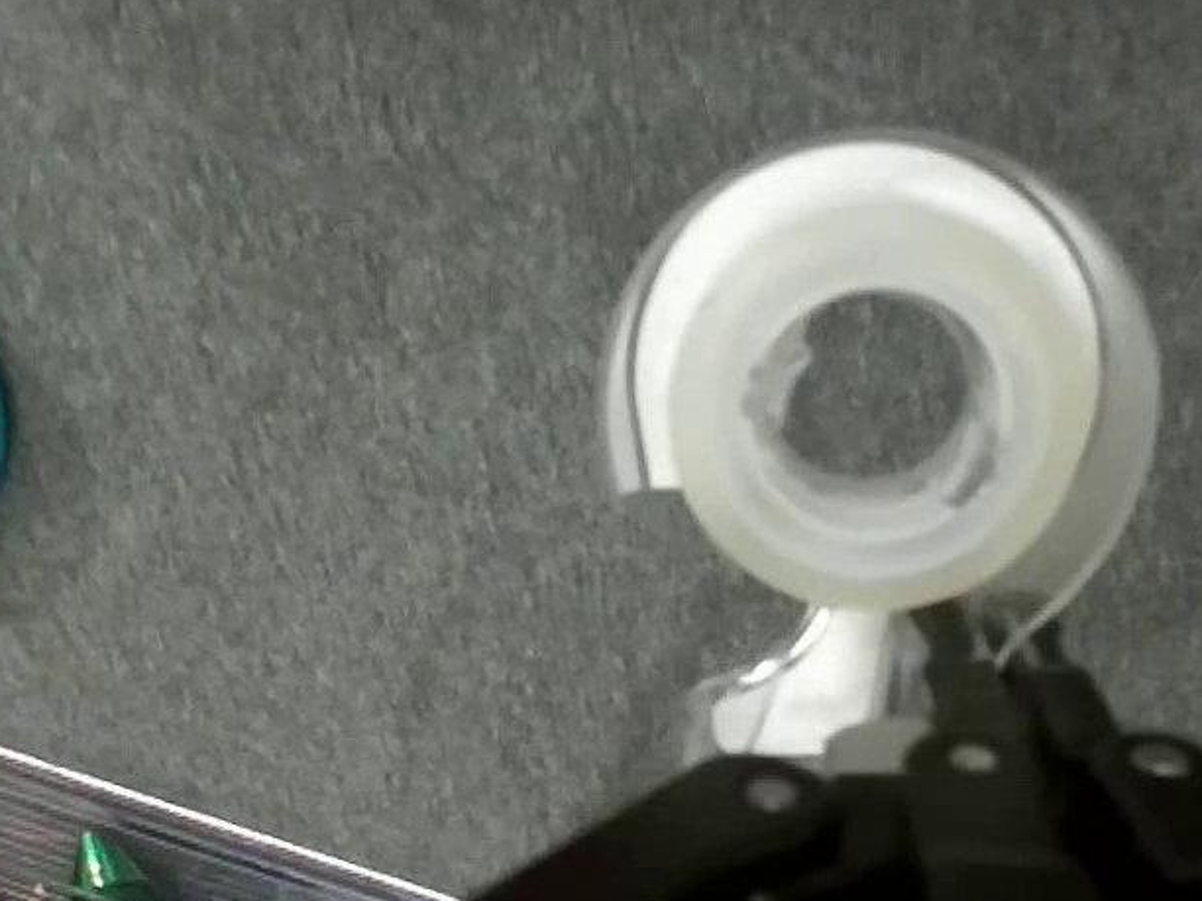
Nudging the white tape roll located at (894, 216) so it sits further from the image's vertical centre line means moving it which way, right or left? Right.
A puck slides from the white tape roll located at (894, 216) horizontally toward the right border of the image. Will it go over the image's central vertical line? No.
